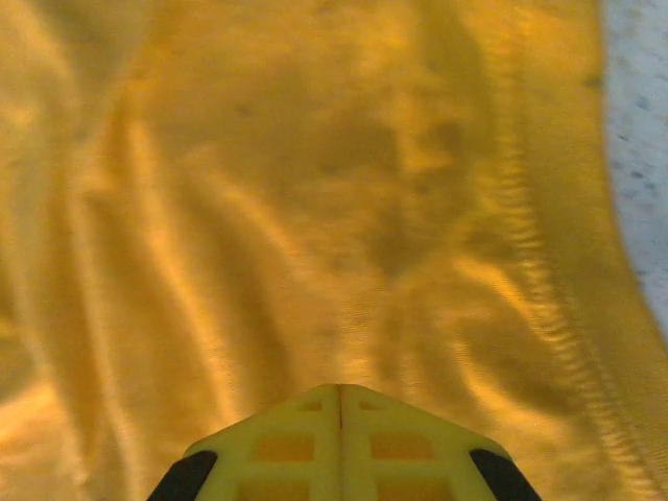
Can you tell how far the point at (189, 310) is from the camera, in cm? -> 15.2 centimeters
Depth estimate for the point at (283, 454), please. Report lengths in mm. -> 73 millimeters
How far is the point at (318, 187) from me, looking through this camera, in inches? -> 5.2 inches
